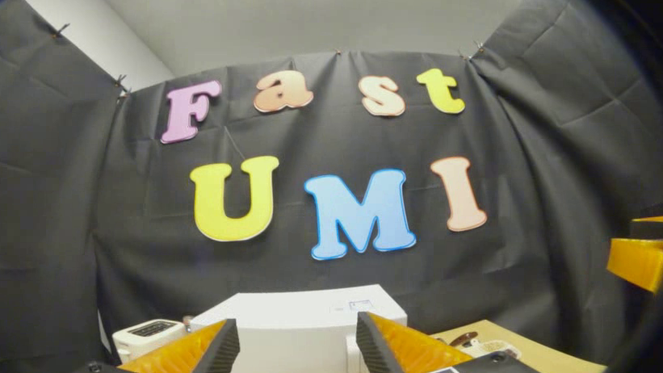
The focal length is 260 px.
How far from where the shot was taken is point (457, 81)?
3.876ft

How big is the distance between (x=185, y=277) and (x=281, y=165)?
60.0 cm

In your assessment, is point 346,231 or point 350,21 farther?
point 350,21

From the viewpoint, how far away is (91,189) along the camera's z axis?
2.522ft

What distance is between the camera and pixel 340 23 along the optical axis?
2109 millimetres

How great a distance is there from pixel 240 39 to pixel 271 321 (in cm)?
284.1

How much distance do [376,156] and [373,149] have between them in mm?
33

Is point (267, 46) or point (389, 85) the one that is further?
point (267, 46)

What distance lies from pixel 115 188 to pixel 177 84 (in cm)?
73.1

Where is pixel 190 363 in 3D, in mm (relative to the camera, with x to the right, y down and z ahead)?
(-57, 87, 73)

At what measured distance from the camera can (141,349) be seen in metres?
0.381

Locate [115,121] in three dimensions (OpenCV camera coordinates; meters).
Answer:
(-1.136, -0.431, 0.987)

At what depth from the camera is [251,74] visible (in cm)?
116.1

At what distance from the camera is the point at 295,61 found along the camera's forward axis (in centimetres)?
119.3

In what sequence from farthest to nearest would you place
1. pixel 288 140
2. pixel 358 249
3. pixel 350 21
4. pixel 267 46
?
1. pixel 267 46
2. pixel 350 21
3. pixel 288 140
4. pixel 358 249

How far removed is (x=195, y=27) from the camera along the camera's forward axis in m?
1.887

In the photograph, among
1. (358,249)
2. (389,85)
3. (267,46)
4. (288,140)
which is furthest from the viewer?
(267,46)

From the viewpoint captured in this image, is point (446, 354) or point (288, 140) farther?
point (288, 140)

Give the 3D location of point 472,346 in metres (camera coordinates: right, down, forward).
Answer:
(0.452, 0.519, 0.542)

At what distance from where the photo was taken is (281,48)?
2.383 metres

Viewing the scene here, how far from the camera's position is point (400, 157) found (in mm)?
997

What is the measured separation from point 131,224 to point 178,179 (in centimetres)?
29.4

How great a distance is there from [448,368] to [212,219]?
0.920m
